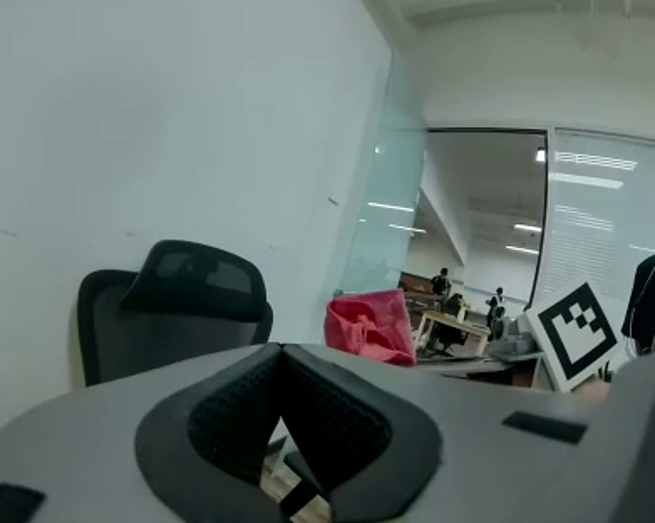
Input: Where along the depth axis is point (451, 200), counting from the camera (centimetres)? Round it. Leave out the unit.
Output: 399
Input: Please report the distance between the lens and point (226, 404). In centimetres, please. Round it. Leave out the unit.
Output: 8
Input: I want the one farther from the camera, point (503, 113) or point (59, 334).
Output: point (503, 113)
Input: Who is nearer to the camera, point (235, 213) or point (69, 39)?
Output: point (69, 39)
Input: In this picture, how far from the camera is point (381, 383) (centimetres)? Round it. Leave out the unit.
Output: 8
